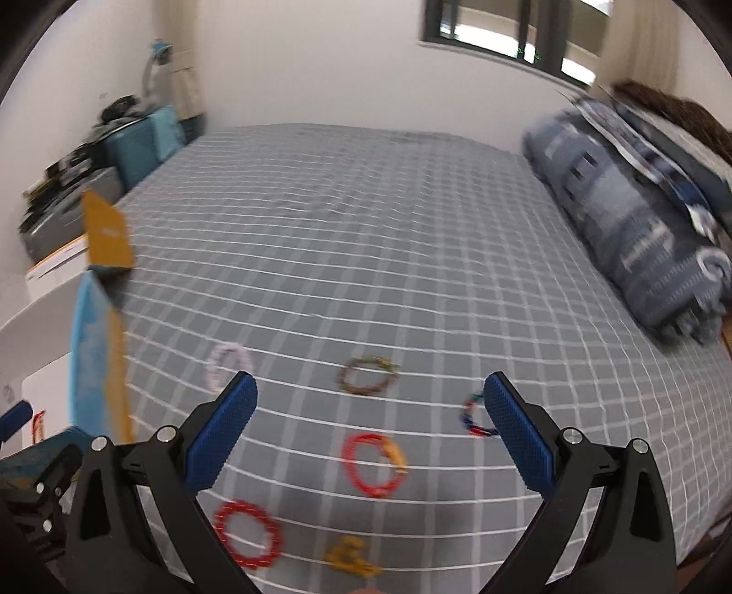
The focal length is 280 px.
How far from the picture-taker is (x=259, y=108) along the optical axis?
92.7 cm

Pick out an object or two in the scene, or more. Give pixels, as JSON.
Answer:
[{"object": "red-and-orange bracelet", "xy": [372, 463]}]

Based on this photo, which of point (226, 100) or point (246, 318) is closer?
point (246, 318)

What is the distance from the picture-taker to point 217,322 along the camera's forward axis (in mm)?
348

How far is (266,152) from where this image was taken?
2.699 feet

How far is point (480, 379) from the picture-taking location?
1.031ft

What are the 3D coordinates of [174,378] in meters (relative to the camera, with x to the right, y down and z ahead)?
(-0.246, 0.100, 0.276)

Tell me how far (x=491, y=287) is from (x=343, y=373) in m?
0.290

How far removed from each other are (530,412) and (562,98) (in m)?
1.221

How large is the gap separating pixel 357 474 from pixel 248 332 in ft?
0.729

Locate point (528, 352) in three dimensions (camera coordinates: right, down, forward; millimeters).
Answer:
(216, 76, 345)

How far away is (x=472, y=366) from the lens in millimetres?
328

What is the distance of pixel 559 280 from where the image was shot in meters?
0.480

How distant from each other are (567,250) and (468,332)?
1.427 feet

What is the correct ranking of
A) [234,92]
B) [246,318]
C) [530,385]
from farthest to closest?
[234,92] → [246,318] → [530,385]

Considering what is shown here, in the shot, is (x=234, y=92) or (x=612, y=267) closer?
(x=612, y=267)

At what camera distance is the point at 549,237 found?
59.9cm

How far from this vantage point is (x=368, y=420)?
0.895 feet
